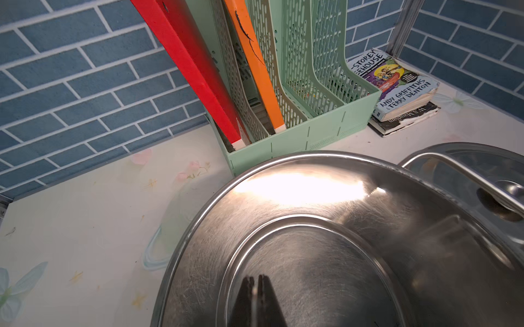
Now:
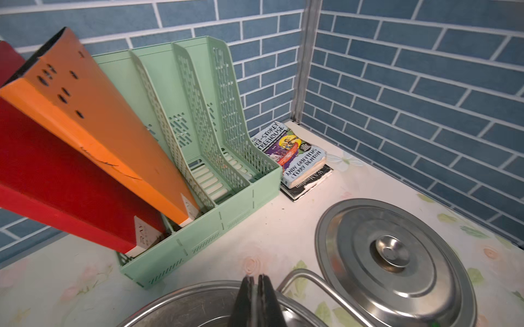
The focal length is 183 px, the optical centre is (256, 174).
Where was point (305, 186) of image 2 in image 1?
[401, 122]
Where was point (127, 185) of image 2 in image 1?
[253, 68]
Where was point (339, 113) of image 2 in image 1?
[464, 41]
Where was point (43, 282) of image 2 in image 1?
[163, 166]
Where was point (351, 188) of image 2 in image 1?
[461, 132]
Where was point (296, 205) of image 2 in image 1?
[385, 141]
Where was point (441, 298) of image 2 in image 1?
out of view
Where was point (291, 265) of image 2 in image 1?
hidden
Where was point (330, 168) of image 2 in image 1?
[436, 106]
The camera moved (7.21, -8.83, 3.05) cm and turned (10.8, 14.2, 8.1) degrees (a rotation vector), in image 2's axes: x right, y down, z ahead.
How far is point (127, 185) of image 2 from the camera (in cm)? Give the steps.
Match in image 1: (253, 68)
Lens distortion: small, but non-square pixels can throw off triangulation
Depth by eye ≈ 21.5 cm
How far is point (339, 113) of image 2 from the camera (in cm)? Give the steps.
Match in image 1: (464, 41)
Lens distortion: small, but non-square pixels can throw off triangulation
Depth by eye ≈ 59.7 cm
